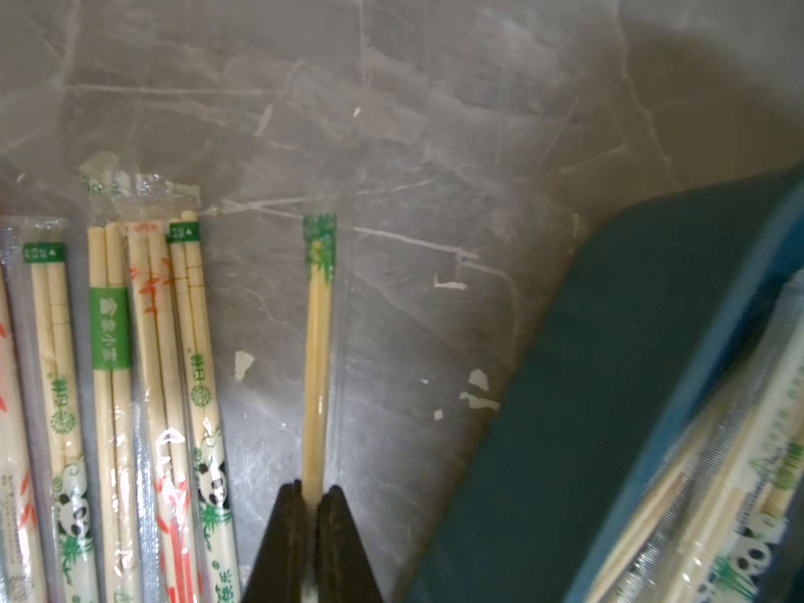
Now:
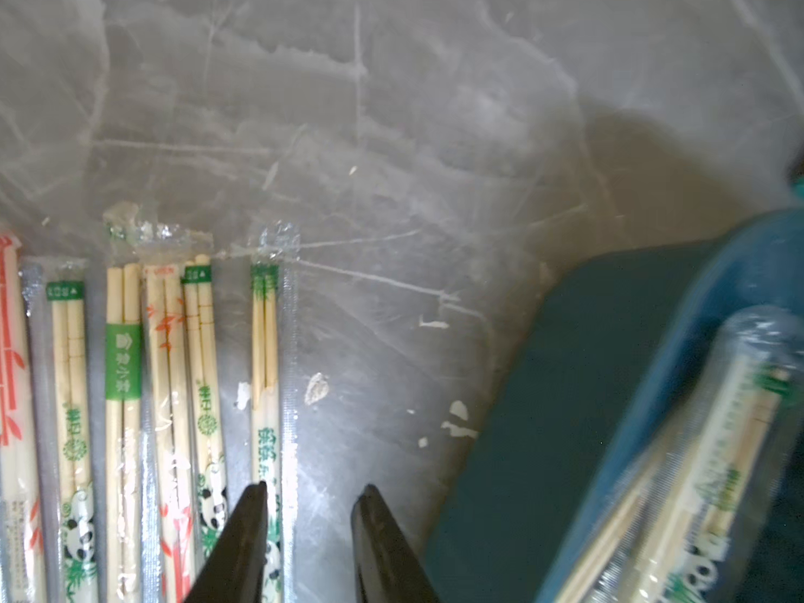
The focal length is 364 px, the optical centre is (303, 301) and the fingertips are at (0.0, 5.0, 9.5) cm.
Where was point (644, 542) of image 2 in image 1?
[688, 522]
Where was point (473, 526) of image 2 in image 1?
[493, 504]
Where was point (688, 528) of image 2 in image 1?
[740, 508]
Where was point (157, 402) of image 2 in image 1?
[145, 370]
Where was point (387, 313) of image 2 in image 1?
[397, 273]
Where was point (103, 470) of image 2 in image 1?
[94, 444]
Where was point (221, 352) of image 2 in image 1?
[214, 318]
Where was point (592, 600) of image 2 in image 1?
[626, 583]
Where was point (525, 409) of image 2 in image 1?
[553, 376]
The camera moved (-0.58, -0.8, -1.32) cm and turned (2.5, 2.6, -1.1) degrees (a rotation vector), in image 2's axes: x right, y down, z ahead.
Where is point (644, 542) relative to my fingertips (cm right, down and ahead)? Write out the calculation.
Same point in image 1: (688, 522)
Lens distortion: small
Corrected for the turn = (688, 522) rotated by (-2.5, -2.6, 1.1) degrees = (660, 541)
Shift in x = 660 − 644 = 16 px
Pixels from centre = 660 − 303 = 357 px
Depth = (focal length × move right − pixels from centre × move ahead) ÷ shift = (364 × (-0.58) − 357 × (-1.32)) ÷ 16 = (-211.12 − (-471.24)) ÷ 16 = 260.12 ÷ 16 = 16.3 cm
Right of the camera ≈ 15.3 cm
Down from the camera ≈ 10.2 cm
From the fingertips = (right, down, depth) − fingertips = (15.3, 10.2, 16.3) − (0.0, 5.0, 9.5) = (15.3, 5.2, 6.8) cm
Between the fingers? no
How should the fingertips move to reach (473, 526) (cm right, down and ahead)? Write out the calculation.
Same point in image 1: (493, 504)
Lens distortion: small
Corrected for the turn = (493, 504) rotated by (-2.5, -2.6, 1.1) degrees = (473, 524)
Shift in y = 524 − 526 = -2 px, too small to triangulate
Estimated depth ≈ 13.5 cm
Right of the camera ≈ 6.3 cm
Down from the camera ≈ 7.9 cm
From the fingertips = (right, down, depth) − fingertips = (6.3, 7.9, 13.5) − (0.0, 5.0, 9.5) = (6.3, 2.9, 4.0) cm
Between the fingers? no
